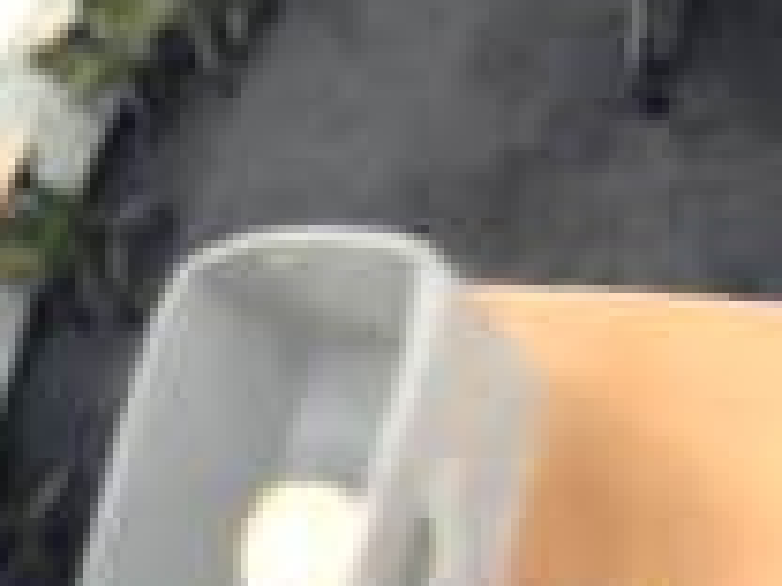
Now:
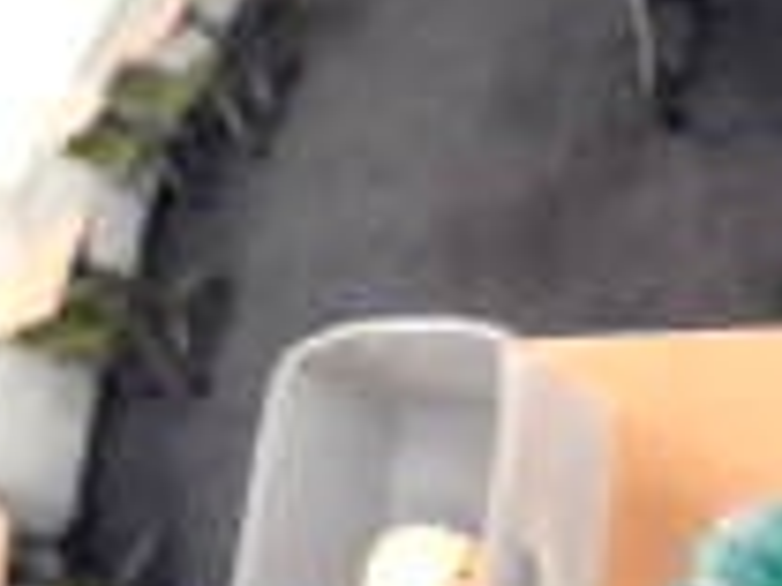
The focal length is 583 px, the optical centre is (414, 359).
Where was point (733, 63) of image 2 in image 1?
[722, 58]
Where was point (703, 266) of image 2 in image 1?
[661, 255]
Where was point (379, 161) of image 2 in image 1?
[346, 109]
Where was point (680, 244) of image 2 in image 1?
[641, 230]
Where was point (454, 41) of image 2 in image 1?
out of view
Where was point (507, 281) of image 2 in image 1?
[459, 250]
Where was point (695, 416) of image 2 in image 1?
[638, 390]
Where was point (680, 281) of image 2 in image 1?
[636, 268]
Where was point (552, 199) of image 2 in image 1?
[517, 168]
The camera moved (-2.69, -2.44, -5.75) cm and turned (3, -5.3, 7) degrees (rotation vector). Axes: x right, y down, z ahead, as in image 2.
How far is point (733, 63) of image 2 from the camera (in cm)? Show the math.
Match in image 1: (722, 58)
Lens distortion: too large to triangulate
Depth by eye ≈ 127.7 cm
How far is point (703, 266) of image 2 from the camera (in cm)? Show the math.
Match in image 1: (661, 255)
Lens distortion: too large to triangulate
Depth by eye ≈ 119.0 cm
